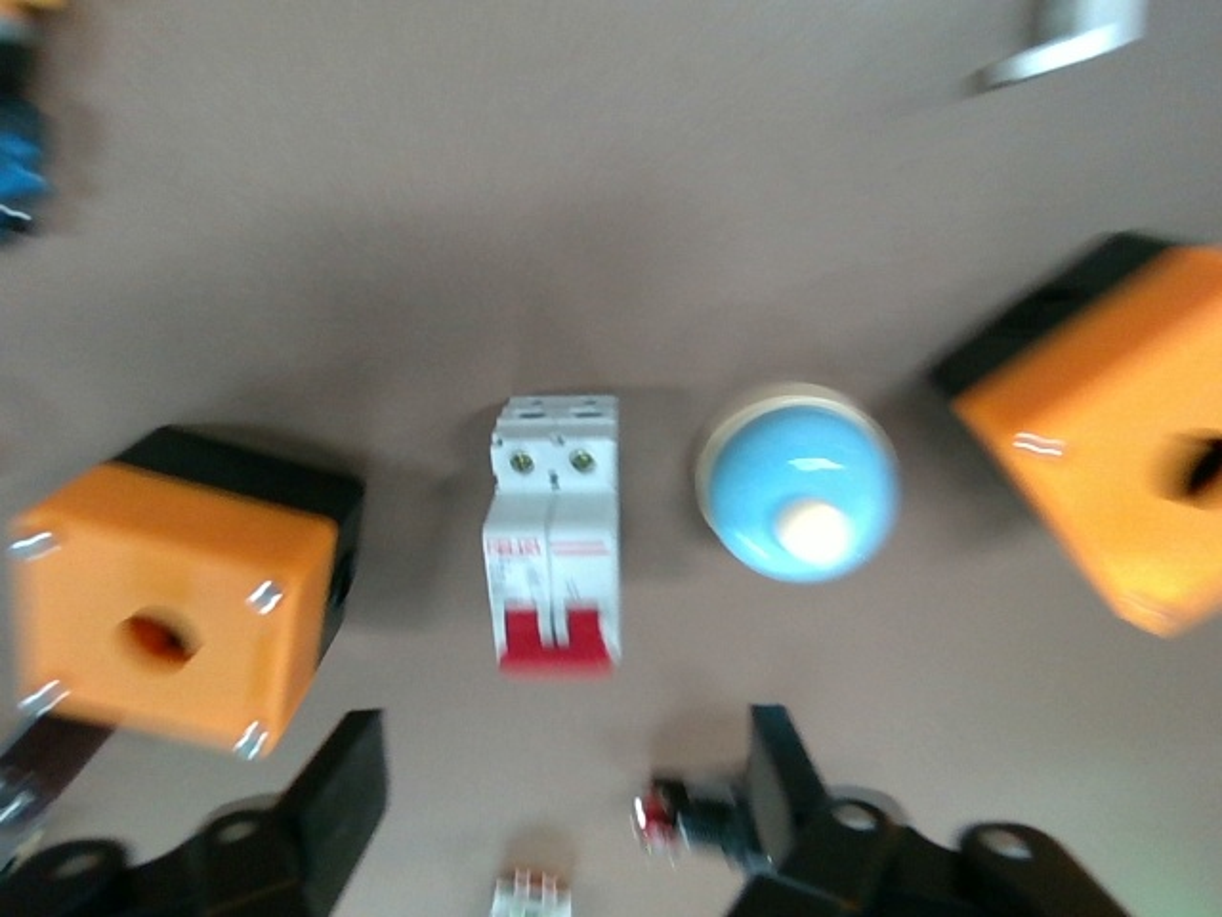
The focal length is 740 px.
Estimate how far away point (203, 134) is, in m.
0.22
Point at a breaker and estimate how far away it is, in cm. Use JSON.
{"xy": [556, 532], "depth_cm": 20.1}
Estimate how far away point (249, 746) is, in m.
0.24
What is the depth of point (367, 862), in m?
0.36
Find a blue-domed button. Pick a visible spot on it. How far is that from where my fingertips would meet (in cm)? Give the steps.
Where the fingertips would meet: pixel (566, 730), depth ≈ 16.4 cm
Blue-domed button: pixel (797, 482), depth ≈ 22.0 cm
Forward = object depth - fingertip depth = 22.0 - 16.4 = 5.6 cm
Right of the fingertips ≈ 6.5 cm
Down from the fingertips ≈ -5.4 cm
Total distance = √(forward² + right² + down²) = √(5.6² + 6.5² + (-5.4)²) = 10.1 cm
